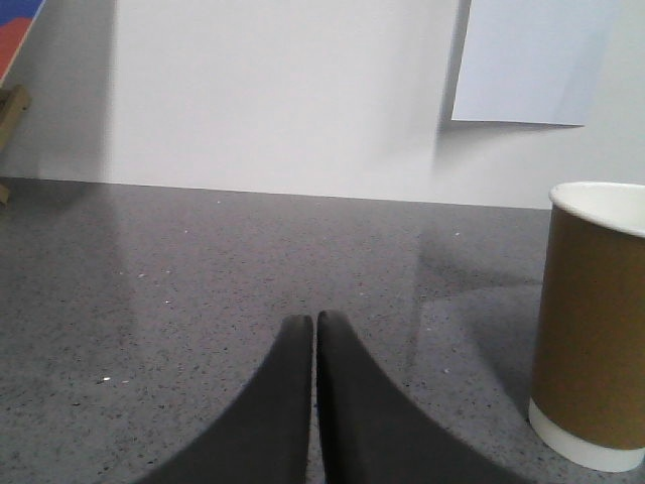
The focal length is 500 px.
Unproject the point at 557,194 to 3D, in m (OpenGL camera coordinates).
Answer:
(0.127, 0.014, -0.252)

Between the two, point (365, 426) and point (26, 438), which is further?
point (26, 438)

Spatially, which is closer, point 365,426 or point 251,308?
point 365,426

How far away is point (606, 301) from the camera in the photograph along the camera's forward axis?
0.716 ft

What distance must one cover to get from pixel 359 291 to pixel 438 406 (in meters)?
0.140

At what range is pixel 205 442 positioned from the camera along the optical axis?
0.068m

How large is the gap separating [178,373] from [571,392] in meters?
0.212

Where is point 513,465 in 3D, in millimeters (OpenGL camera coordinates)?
(101, -119, -245)

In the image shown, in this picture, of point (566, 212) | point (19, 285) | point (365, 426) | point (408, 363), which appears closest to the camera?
point (365, 426)

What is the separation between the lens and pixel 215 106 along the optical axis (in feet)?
2.086

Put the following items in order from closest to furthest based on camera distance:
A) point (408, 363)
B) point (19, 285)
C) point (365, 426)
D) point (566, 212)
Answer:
point (365, 426) → point (566, 212) → point (408, 363) → point (19, 285)

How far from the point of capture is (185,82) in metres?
0.625

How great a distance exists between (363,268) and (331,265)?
0.097 ft

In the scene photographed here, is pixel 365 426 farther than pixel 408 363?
No

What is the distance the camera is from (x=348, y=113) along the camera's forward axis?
0.640 m

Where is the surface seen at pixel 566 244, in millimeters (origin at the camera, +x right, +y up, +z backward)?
(120, -10, -230)

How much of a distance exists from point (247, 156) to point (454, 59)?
0.287m

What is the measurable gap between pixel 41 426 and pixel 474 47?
1.799 ft

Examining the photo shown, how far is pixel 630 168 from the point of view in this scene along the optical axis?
0.674 m

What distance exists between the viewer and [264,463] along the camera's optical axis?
0.062 metres

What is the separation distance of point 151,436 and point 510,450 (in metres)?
0.181

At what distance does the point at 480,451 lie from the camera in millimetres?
253

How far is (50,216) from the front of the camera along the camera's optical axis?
1.786ft
